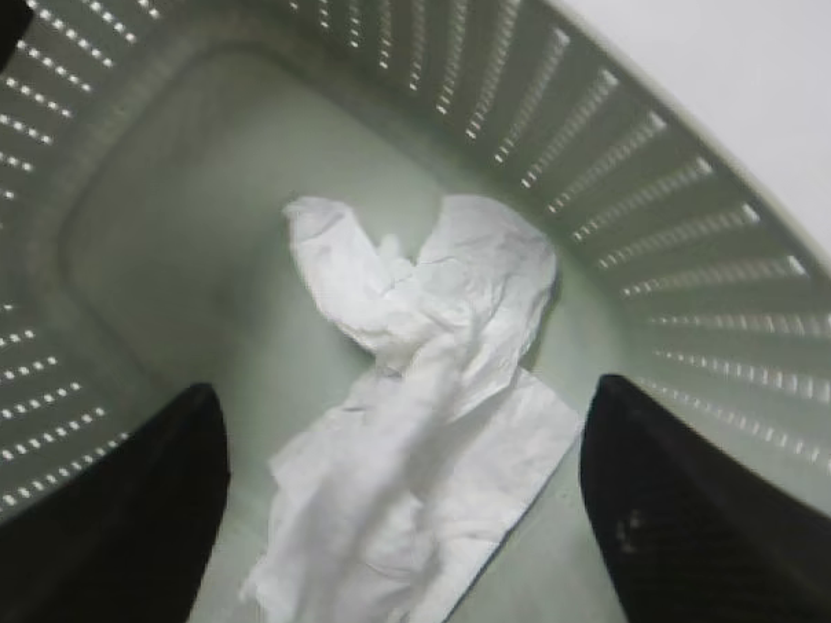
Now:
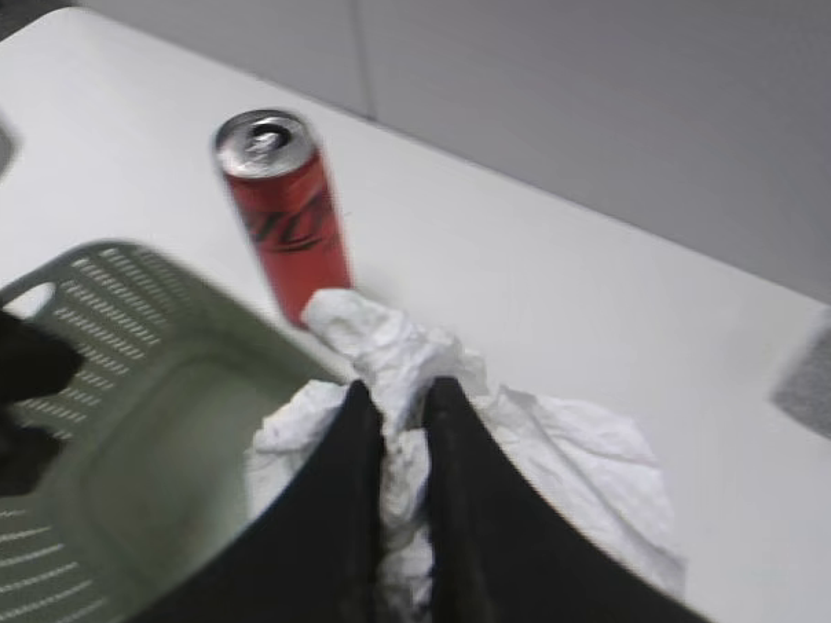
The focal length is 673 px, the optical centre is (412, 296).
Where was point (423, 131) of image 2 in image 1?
out of view
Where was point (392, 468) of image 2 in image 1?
moved
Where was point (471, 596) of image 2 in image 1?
on the gripper
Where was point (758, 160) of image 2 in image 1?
out of view
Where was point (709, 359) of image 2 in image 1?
out of view
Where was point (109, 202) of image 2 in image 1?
out of view
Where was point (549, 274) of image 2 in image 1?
out of view
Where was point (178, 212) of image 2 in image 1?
out of view
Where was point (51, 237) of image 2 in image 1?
out of view
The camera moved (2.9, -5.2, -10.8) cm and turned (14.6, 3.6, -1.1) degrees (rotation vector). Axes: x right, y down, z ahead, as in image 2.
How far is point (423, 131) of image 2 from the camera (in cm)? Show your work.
Match in image 1: out of view, so can't triangulate
Estimated depth ~ 51.0 cm
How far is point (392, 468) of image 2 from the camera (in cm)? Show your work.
Match in image 1: it moved, so can't triangulate
Estimated depth ~ 9.9 cm
